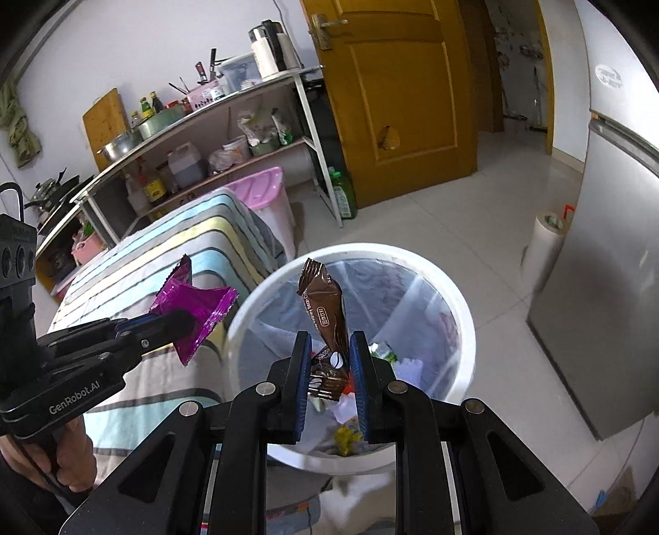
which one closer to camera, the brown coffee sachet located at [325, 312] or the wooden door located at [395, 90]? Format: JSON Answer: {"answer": "brown coffee sachet"}
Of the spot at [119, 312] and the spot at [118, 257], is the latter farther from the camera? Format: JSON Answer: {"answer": true}
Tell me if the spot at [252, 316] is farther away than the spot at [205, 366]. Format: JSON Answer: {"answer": true}
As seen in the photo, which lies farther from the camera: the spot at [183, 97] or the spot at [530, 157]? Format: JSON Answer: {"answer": "spot at [530, 157]"}
